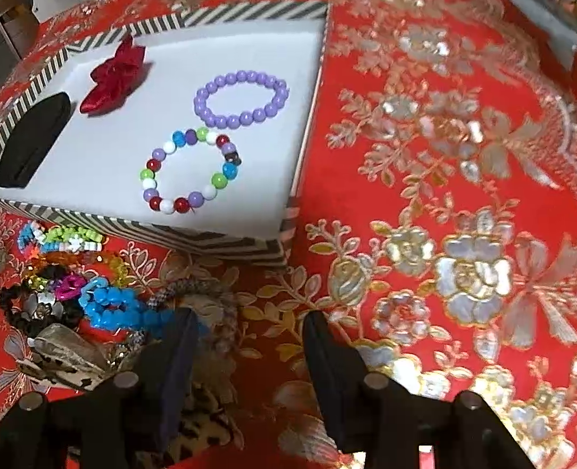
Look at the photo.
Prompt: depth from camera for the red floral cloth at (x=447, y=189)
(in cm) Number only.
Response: 17.8

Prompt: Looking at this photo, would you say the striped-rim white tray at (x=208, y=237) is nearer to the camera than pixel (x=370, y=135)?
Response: Yes

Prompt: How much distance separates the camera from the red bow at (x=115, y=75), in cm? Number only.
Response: 24.7

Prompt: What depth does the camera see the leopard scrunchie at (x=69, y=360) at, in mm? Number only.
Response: 142

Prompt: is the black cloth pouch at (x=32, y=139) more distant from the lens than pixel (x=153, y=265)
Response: Yes

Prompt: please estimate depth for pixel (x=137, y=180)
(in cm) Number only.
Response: 21.0

